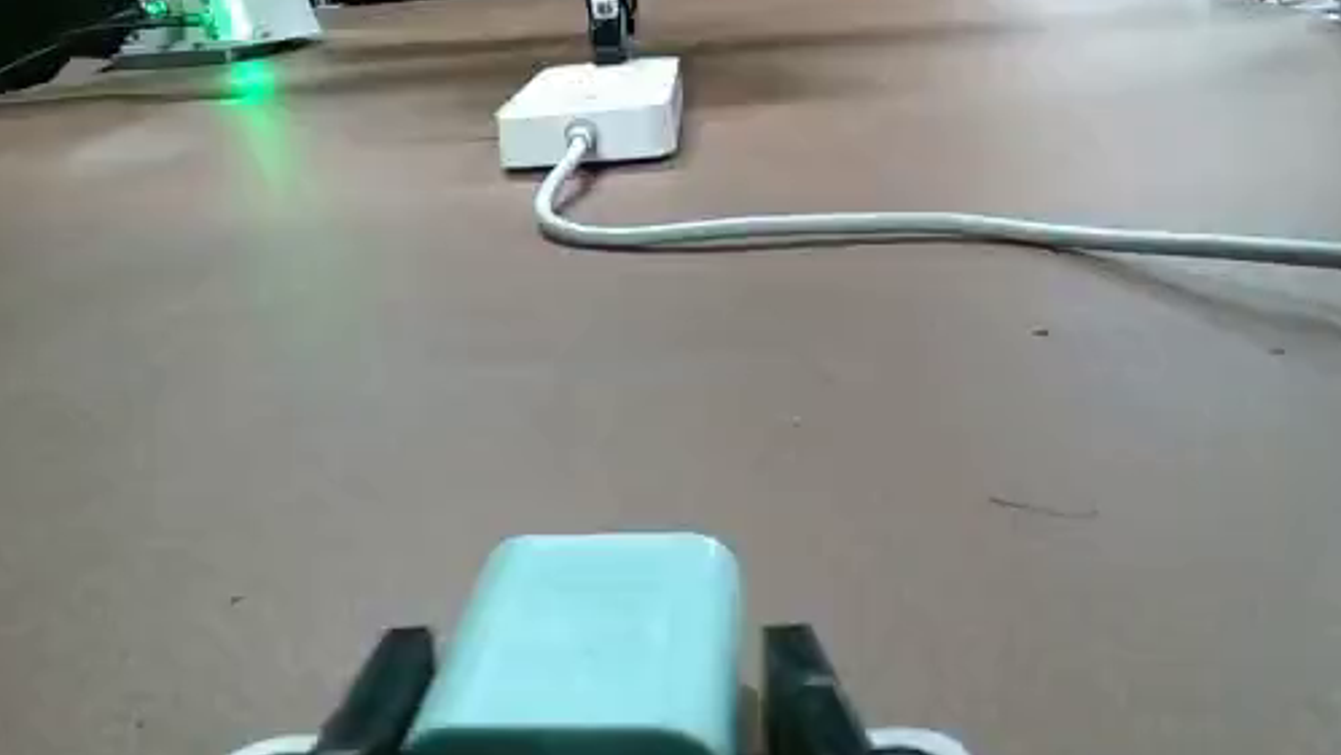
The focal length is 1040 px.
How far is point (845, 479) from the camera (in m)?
0.222
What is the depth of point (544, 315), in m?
0.327
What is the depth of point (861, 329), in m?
0.296
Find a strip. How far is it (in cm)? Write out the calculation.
Location: (595, 111)
Endpoints: (498, 122), (680, 106)
Span in pixels = √((680 - 498)² + (122 - 106)²) = 183 px
Physical span ≈ 8.8 cm
Distance = focal length × physical span / span in pixels = 1040 × 8.8 / 183 = 50.0 cm
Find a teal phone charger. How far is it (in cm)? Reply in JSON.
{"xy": [584, 624], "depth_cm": 14.1}
